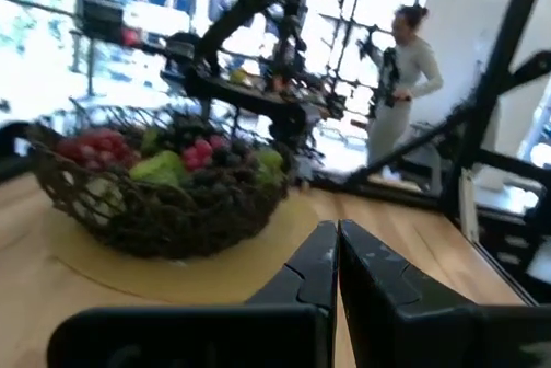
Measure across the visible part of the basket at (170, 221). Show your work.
Physical size: about 25.5 cm
Edge pixels: (39, 180), (288, 185)
Size in the image = sqrt((288 - 39)^2 + (185 - 180)^2) = 249 px
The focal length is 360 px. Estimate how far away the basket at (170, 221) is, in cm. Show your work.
Depth = focal length * physical size / size in the image = 360 * 25.5 / 249 = 36.9 cm
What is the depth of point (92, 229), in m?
0.352
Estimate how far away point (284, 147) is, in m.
0.530
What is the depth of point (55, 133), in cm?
40.4
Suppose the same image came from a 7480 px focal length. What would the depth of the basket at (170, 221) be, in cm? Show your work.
Depth = focal length * physical size / size in the image = 7480 * 25.5 / 249 = 766.0 cm
